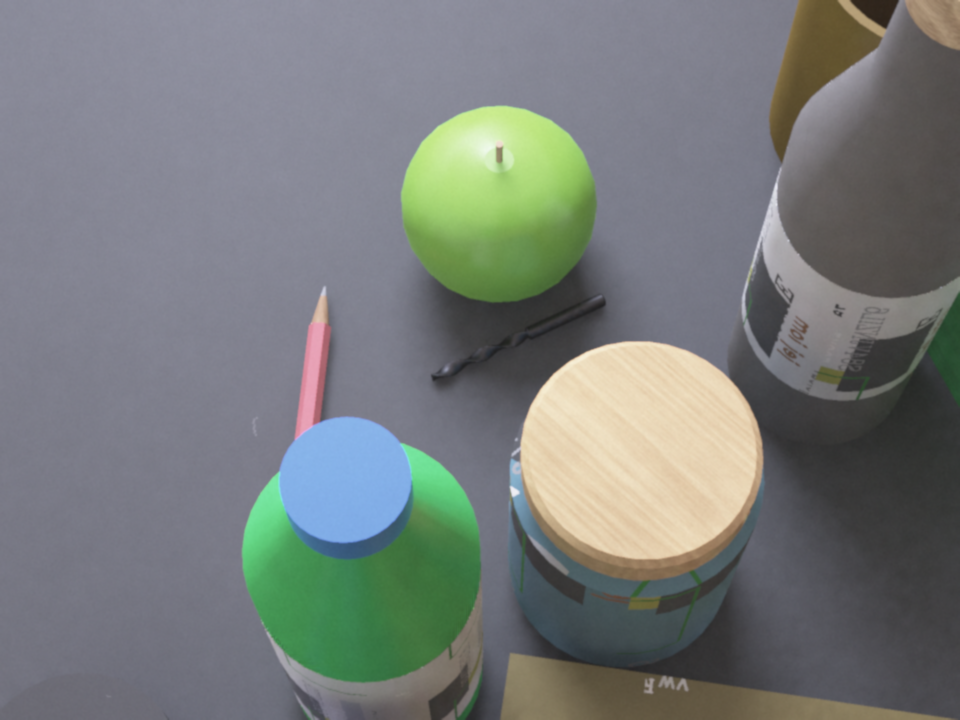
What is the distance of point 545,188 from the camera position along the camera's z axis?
0.57 m

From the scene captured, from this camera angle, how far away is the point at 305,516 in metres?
0.40

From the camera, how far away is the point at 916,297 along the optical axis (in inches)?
19.30

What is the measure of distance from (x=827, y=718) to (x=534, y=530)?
0.371ft

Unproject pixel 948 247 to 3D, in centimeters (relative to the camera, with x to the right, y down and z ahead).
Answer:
(12.2, -2.9, 46.6)

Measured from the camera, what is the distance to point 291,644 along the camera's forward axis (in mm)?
443

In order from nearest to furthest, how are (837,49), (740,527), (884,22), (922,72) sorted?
1. (922,72)
2. (740,527)
3. (837,49)
4. (884,22)

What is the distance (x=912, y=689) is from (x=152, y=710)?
23.6 cm

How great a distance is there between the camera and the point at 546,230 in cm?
57.1

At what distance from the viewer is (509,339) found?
607 mm

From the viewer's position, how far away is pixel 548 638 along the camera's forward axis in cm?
56.1

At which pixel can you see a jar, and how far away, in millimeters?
[631, 502], 476 millimeters

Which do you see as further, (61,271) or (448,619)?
(61,271)

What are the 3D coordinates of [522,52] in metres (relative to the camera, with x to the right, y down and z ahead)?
(0.016, -0.113, 0.656)

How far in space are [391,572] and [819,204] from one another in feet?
0.49

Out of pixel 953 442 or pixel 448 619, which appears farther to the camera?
pixel 953 442

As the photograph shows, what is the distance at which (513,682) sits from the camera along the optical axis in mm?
535

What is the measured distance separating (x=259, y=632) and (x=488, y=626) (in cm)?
7.3

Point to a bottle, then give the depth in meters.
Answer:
(368, 577), 0.421 meters
